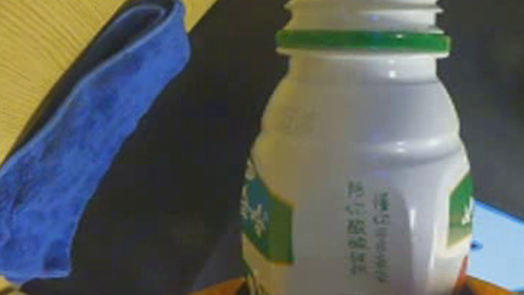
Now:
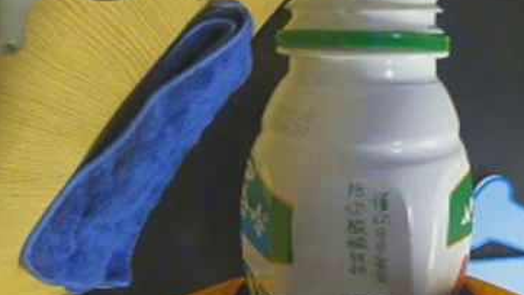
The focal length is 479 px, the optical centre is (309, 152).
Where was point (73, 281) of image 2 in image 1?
[10, 270]
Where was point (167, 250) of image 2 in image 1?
[105, 240]
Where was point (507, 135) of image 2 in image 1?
hidden
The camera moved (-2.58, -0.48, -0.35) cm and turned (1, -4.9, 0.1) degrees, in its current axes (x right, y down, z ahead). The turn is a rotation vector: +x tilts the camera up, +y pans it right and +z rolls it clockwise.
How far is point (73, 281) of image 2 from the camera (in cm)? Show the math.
In image 1: (10, 270)
Lens distortion: too large to triangulate
Estimated depth ≈ 35.2 cm
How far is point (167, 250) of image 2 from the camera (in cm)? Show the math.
In image 1: (105, 240)
Lens distortion: too large to triangulate
Estimated depth ≈ 51.0 cm
